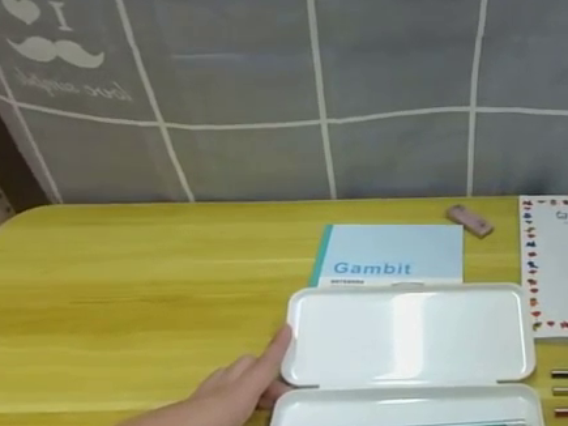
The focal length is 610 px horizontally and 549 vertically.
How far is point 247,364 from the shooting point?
0.493 m

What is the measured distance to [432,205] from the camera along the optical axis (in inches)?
26.11

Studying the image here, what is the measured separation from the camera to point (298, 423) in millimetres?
474

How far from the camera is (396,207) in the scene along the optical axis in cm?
67.6

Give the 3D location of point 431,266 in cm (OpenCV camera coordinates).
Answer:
(14.0, 5.9, 57.7)

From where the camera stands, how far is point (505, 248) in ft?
1.888

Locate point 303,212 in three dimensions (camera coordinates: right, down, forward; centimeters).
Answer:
(2.4, -0.1, 72.0)

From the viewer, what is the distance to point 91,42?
0.596 m

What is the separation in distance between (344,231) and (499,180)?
188 millimetres

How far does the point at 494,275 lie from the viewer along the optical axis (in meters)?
0.551

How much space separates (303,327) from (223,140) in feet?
0.811

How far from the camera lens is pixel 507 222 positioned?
0.600 m

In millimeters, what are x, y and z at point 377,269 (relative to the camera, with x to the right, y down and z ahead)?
(89, 61, 590)

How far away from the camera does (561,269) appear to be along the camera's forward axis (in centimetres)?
53.4
